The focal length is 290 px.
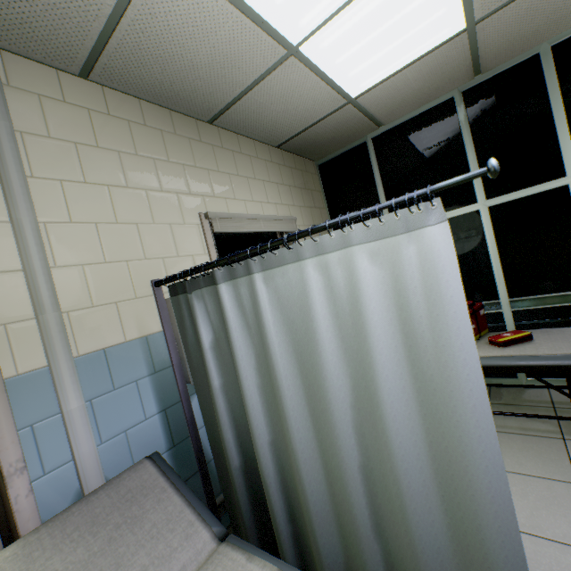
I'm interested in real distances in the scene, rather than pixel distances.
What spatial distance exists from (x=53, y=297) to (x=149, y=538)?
3.98 ft

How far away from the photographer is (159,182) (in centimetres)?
213

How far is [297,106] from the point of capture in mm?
2676

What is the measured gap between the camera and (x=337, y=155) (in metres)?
3.96

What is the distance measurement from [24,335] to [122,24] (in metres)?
1.71

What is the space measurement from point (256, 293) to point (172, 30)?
1.65 meters

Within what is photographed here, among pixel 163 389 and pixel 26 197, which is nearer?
pixel 26 197

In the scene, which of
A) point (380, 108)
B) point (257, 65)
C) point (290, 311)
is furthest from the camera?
point (380, 108)

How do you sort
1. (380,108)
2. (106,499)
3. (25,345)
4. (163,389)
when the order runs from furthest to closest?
(380,108)
(163,389)
(25,345)
(106,499)

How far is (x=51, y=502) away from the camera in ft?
4.51

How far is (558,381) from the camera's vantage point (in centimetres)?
293

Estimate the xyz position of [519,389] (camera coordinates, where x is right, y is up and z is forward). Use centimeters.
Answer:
(252, -112, 307)

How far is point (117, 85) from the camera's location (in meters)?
1.93

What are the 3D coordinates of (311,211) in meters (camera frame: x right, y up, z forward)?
(0.35, 0.99, 3.83)

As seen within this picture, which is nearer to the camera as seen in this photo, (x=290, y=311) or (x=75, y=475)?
(x=290, y=311)

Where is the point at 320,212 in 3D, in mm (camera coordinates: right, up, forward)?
(496, 1024, 4020)

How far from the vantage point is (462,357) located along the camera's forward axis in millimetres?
823

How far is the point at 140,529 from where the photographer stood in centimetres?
121

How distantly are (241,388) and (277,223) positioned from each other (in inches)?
82.0

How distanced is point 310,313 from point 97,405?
1366 millimetres

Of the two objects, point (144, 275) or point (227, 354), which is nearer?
point (227, 354)

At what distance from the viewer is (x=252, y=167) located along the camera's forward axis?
3.01 metres

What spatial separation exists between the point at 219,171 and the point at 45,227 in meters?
1.48
